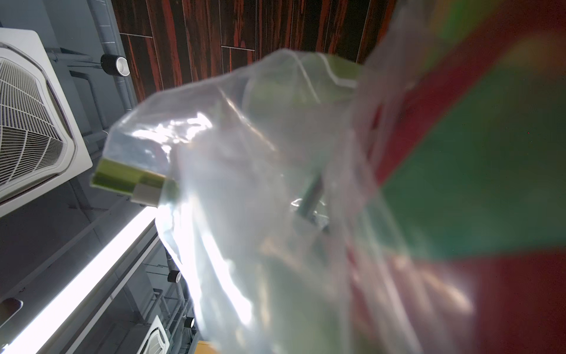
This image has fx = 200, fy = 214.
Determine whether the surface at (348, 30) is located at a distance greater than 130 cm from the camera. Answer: Nope
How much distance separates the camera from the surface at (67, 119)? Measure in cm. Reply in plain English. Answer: From the lens, the surface at (67, 119) is about 164.2 cm away.
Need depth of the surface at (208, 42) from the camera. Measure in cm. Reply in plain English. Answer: The depth of the surface at (208, 42) is 65.3 cm.
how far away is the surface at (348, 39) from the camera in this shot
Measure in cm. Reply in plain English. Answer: The depth of the surface at (348, 39) is 62.9 cm.
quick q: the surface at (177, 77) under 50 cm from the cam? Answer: Nope
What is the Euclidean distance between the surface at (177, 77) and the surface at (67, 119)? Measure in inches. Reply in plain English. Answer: The segment joining the surface at (177, 77) and the surface at (67, 119) has a length of 67.5 in.
